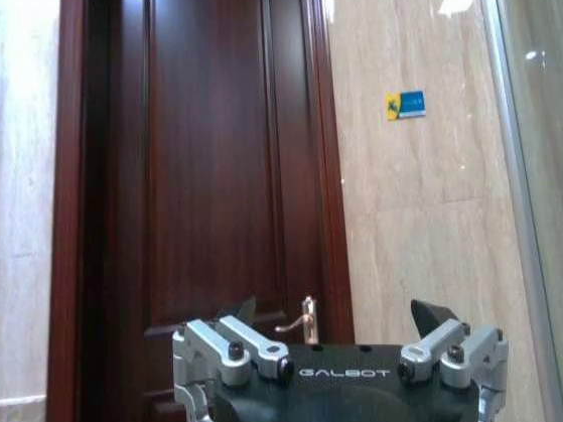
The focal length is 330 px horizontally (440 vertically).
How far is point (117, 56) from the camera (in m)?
1.119
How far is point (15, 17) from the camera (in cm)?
107.0
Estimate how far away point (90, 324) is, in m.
0.934
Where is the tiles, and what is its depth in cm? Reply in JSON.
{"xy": [456, 0], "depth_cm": 105.0}
